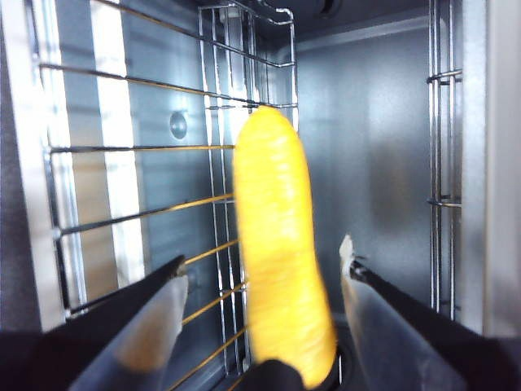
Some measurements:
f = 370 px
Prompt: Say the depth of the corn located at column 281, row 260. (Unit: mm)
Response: 128 millimeters

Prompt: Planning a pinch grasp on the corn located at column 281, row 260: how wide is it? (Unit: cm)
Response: 2.6 centimeters

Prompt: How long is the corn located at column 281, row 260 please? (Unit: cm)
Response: 9.3 centimeters

